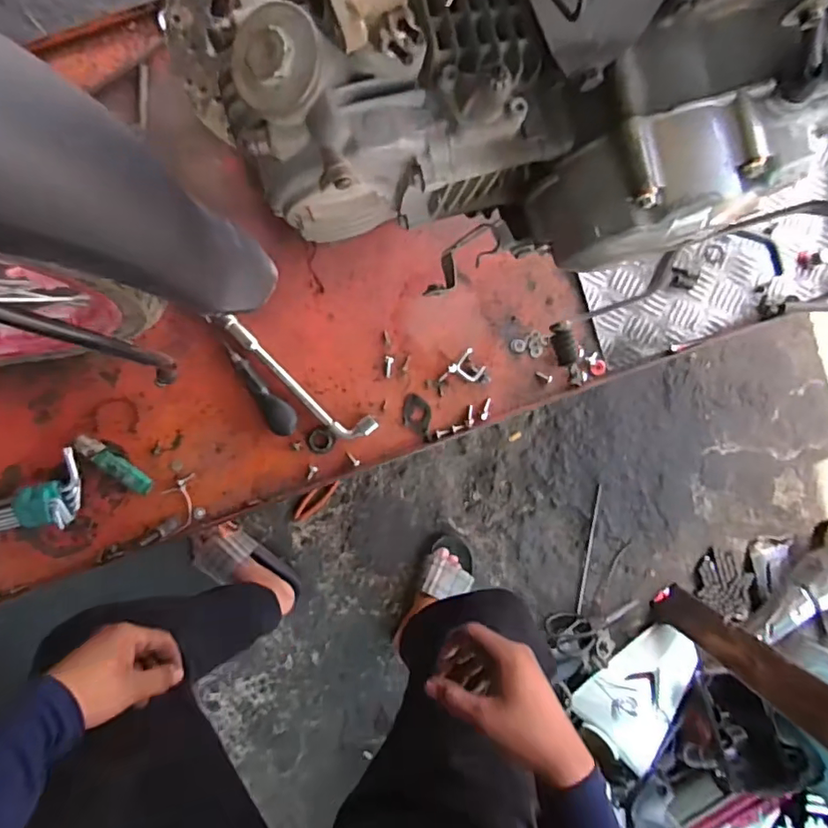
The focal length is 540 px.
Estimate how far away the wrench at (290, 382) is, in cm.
65.5
